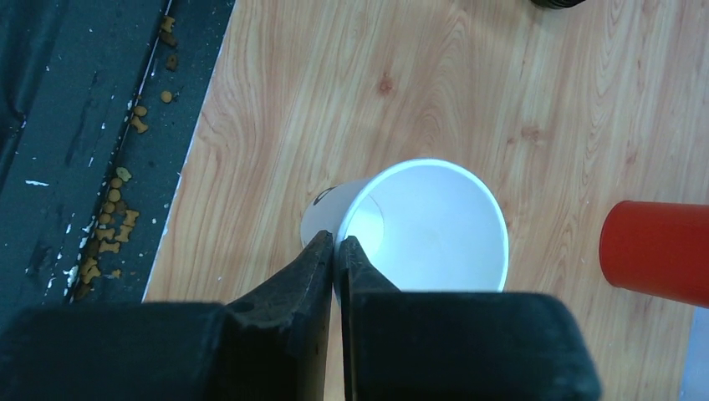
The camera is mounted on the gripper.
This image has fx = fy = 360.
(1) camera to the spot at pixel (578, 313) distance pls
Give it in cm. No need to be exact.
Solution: 40
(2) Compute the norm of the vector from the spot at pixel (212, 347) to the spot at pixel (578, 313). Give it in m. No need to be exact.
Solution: 0.46
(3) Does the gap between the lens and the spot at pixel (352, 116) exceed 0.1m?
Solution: Yes
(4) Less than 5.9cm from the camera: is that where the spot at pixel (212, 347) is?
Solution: Yes
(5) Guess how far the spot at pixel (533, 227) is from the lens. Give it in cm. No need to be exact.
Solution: 35
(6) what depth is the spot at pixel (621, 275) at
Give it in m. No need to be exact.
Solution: 0.40
